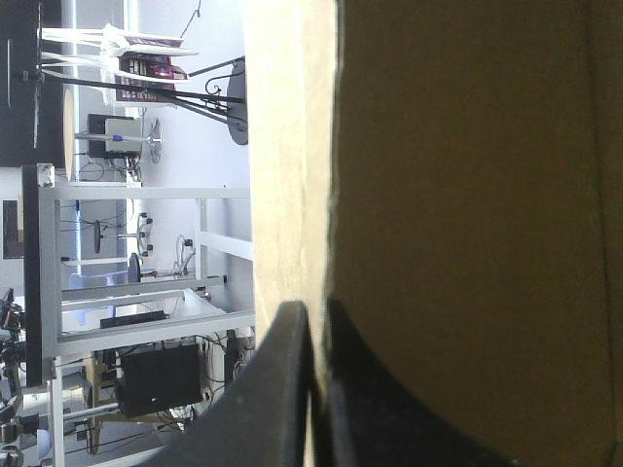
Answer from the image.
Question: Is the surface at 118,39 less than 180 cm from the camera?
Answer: nope

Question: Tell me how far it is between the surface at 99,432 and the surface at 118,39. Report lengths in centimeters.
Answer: approximately 263.6 cm

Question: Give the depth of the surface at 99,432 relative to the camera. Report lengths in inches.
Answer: approximately 133.1 in

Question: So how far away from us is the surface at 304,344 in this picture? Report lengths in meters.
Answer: approximately 0.097 m

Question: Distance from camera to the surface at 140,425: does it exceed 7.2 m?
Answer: nope

